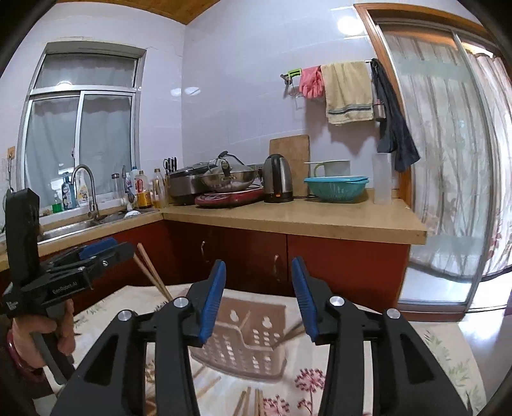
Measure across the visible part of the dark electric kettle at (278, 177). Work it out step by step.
Physical size ~ 13.5 cm
Endpoints: (263, 179), (291, 177)
Apparent size = sqrt((291 - 263)**2 + (179 - 177)**2) = 28 px
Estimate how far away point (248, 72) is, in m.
1.12
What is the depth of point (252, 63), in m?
1.09
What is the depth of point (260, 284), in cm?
69.7
